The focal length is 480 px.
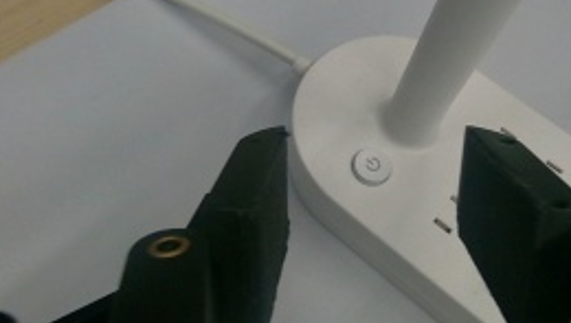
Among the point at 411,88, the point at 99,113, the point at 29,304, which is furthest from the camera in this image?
the point at 99,113

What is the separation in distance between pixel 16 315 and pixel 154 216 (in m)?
0.06

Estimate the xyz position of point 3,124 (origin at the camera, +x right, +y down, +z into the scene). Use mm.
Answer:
(-126, -17, 225)

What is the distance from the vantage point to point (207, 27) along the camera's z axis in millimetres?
257

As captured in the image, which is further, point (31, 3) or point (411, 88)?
point (31, 3)

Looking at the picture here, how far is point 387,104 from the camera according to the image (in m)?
0.20

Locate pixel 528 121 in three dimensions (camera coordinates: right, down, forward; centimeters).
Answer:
(11.1, -1.8, 20.6)

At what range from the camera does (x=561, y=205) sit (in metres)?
0.07

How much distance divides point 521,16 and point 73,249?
0.895 feet

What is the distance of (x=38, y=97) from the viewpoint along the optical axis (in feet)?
0.76

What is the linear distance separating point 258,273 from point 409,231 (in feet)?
0.39

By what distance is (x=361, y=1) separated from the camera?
27.3 centimetres

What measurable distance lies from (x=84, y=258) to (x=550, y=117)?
0.24 metres

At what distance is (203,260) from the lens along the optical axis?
6.8 centimetres

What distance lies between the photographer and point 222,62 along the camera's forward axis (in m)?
0.25

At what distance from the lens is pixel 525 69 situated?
0.26 meters

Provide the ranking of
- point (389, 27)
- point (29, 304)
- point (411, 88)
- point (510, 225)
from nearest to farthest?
point (510, 225)
point (411, 88)
point (29, 304)
point (389, 27)

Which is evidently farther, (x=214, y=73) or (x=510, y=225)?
(x=214, y=73)

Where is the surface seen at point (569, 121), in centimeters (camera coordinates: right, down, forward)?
(15.5, -2.1, 24.4)

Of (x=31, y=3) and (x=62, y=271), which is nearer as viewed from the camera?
(x=62, y=271)

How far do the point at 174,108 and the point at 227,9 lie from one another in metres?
0.07

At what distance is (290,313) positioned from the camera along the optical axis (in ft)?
0.64
